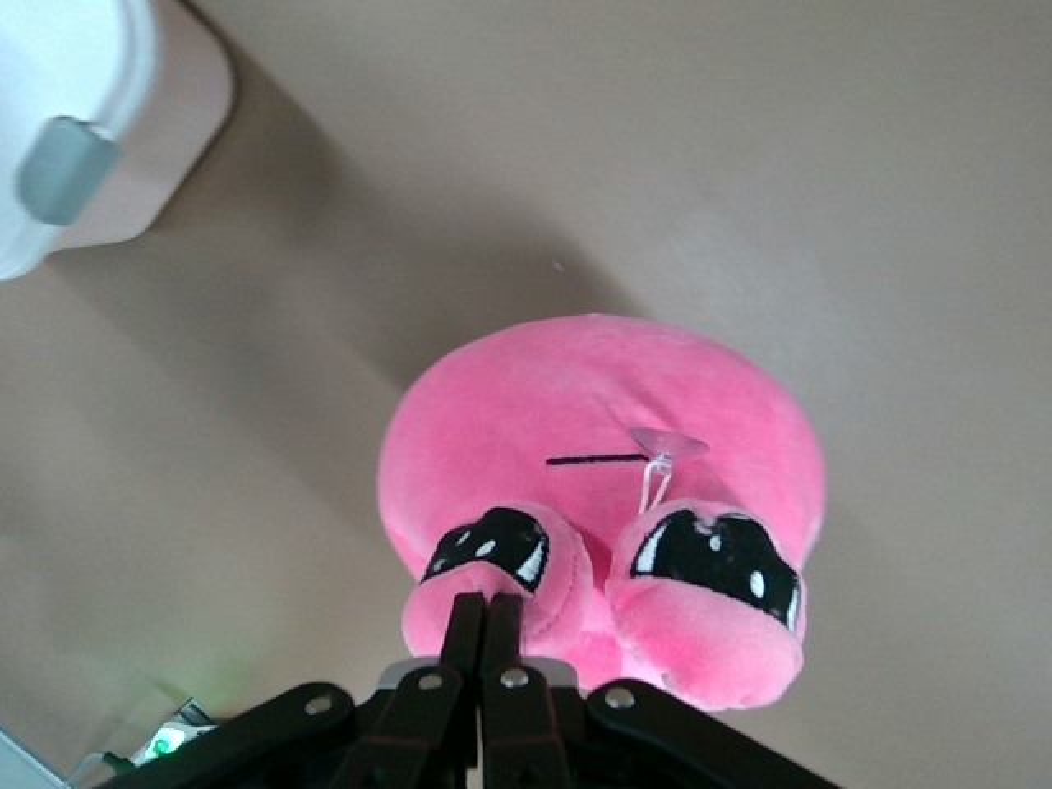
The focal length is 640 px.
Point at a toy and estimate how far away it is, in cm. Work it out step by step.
Position in the image: (609, 469)
Endpoints: (382, 458), (814, 542)
Size in pixels = sqrt((814 - 382)^2 + (542 - 458)^2) = 440 px
Actual size ≈ 15.3 cm
Distance = focal length * actual size / size in pixels = 640 * 15.3 / 440 = 22.3 cm
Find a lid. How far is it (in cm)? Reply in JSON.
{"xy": [78, 61], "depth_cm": 35.4}
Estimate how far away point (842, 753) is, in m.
0.584
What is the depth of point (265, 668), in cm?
64.0
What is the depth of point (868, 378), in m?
0.499
